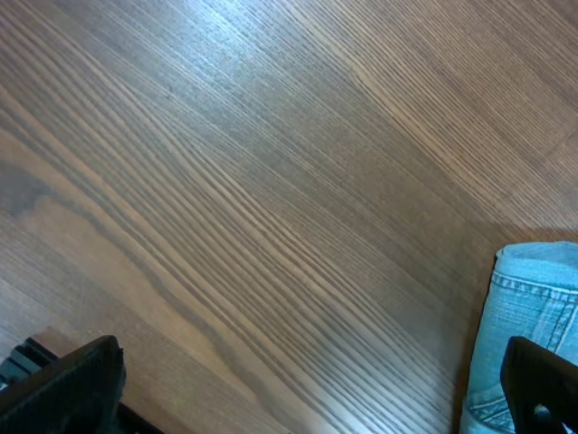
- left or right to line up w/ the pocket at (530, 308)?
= right
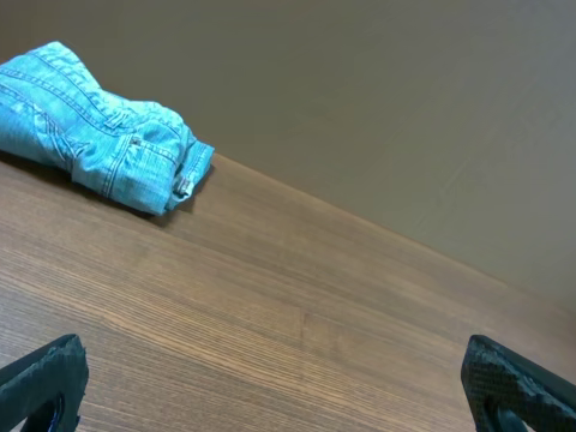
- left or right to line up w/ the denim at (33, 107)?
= left
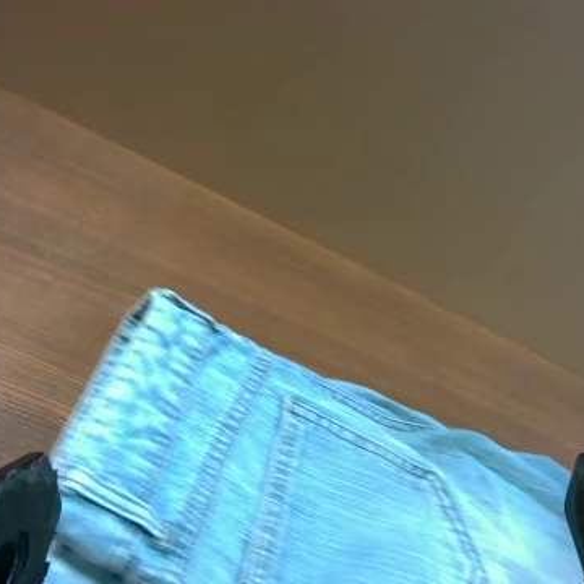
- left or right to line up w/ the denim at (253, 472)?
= left
